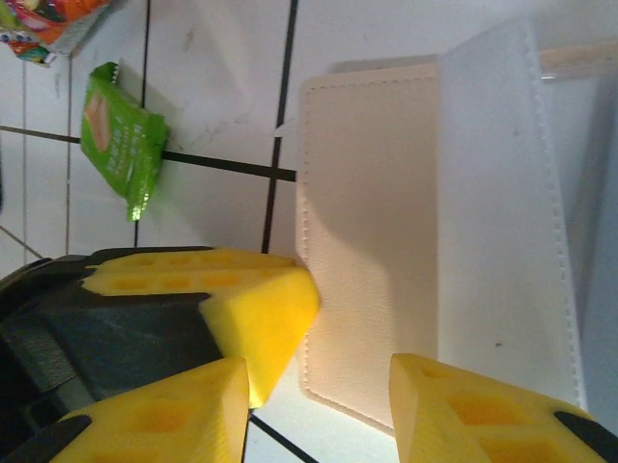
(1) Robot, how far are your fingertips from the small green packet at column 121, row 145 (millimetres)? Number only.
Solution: 150
